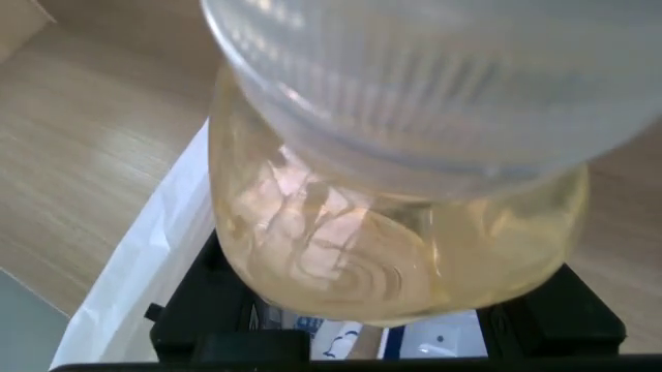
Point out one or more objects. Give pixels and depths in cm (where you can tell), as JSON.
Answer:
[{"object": "bag", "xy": [134, 279], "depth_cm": 22.5}, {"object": "bottle", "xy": [398, 207]}]

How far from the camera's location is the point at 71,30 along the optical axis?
53.2cm

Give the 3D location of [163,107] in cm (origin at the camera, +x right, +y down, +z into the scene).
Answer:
(-21.1, -9.7, 42.8)

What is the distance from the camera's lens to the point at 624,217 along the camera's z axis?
0.996ft

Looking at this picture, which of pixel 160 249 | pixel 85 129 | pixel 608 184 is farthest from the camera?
pixel 85 129

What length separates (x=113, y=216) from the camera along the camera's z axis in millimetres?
358

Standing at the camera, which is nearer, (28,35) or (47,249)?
(47,249)

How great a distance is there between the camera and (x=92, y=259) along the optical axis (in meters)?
0.336

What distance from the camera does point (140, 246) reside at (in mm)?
237

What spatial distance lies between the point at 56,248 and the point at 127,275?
18.9cm

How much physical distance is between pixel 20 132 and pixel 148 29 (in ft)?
0.735

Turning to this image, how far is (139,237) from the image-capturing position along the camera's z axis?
241mm

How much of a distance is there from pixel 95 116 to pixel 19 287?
216 millimetres

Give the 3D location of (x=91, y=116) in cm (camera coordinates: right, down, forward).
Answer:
(-30.8, -8.8, 43.4)

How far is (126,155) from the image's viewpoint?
396 millimetres

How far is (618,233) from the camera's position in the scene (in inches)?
11.73

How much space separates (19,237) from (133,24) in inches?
13.69

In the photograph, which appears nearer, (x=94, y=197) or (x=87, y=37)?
(x=94, y=197)
